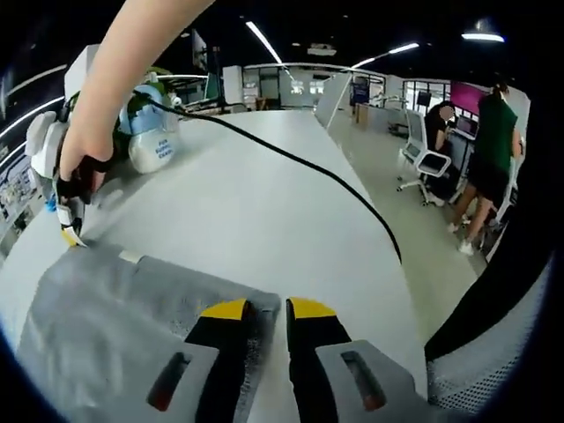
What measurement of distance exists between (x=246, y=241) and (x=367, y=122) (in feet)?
18.625

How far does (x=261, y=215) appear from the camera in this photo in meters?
0.206

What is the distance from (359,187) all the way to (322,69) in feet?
22.354

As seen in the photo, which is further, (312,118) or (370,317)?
(312,118)

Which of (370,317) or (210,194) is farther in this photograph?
(210,194)

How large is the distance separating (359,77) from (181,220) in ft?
22.318

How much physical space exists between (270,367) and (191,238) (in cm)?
14.3

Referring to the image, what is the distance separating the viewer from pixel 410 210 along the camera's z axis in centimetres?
149.9

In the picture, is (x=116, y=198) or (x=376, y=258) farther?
(x=116, y=198)

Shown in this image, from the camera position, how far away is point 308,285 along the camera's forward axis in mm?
133

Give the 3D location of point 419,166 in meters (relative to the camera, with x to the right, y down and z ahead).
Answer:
(1.455, -0.484, 1.404)

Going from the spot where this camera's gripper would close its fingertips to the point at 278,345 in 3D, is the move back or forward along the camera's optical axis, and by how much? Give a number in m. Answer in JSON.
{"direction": "back", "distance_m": 0.028}

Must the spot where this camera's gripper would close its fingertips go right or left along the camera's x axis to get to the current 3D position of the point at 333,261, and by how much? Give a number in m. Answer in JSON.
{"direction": "right", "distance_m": 0.053}

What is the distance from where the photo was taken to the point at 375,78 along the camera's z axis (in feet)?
13.745

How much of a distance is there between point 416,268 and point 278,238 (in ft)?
4.331

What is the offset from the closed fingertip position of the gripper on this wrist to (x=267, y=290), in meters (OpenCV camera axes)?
(-0.003, 0.006, 0.007)

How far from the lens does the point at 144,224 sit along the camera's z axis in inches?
7.97

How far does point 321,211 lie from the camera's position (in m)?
0.209

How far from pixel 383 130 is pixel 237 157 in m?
5.735

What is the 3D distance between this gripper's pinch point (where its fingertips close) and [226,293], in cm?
3.6

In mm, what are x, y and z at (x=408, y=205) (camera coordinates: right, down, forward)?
(1375, -89, 1559)

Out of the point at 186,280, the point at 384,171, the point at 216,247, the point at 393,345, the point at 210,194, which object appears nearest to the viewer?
the point at 393,345

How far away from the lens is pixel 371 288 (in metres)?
0.124

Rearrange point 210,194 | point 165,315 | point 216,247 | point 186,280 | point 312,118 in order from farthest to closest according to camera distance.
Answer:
point 312,118 → point 210,194 → point 216,247 → point 186,280 → point 165,315

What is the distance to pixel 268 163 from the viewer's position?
33.2cm

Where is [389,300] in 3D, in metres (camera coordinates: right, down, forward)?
(0.088, 0.066, 0.113)

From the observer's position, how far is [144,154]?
31.7 centimetres
